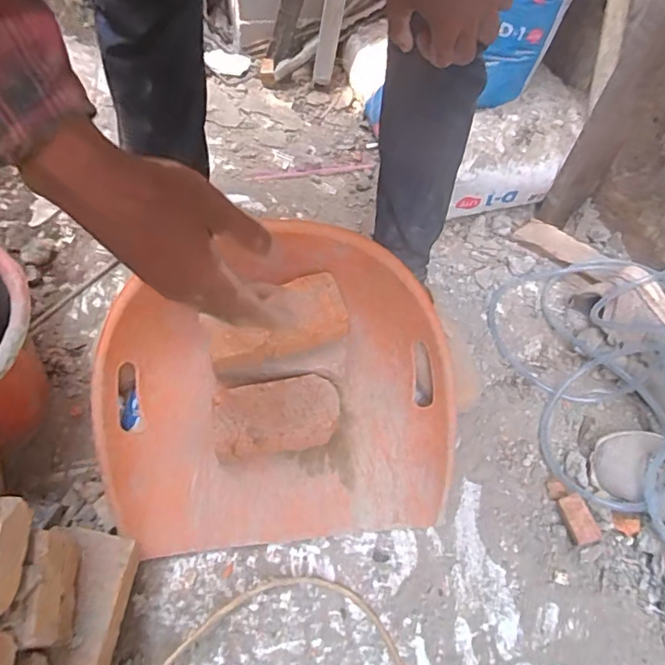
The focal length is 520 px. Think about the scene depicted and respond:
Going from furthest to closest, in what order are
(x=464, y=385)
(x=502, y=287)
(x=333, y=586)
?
(x=502, y=287)
(x=464, y=385)
(x=333, y=586)

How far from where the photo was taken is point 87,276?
830 mm

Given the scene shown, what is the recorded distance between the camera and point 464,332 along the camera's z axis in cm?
80.9

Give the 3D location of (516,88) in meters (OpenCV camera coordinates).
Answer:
(0.336, -0.444, 0.928)

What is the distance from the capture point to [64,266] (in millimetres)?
838

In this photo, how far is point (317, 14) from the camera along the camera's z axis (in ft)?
3.387

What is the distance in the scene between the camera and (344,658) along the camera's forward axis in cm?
56.8

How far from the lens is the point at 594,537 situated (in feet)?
2.083

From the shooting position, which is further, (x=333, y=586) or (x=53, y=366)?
(x=53, y=366)

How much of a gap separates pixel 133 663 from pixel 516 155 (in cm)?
90.2

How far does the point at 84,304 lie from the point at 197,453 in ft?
1.021

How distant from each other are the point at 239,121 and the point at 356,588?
86.3 cm

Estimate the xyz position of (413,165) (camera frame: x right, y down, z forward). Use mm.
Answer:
(103, -212, 647)

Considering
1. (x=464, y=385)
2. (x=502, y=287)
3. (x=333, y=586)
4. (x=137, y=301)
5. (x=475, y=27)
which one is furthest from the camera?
(x=502, y=287)

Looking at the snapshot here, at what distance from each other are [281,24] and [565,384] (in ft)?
2.879

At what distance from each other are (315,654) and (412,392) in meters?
0.333

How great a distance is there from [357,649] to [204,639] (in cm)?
16.8

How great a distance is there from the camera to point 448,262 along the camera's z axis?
35.34 inches

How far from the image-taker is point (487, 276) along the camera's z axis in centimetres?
88.4

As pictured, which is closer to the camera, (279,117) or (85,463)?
(85,463)

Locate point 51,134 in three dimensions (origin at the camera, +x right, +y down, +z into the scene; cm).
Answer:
(-14.5, -10.3, 26.8)

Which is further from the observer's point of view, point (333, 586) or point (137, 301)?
point (137, 301)

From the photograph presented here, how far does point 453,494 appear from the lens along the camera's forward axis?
26.64 inches
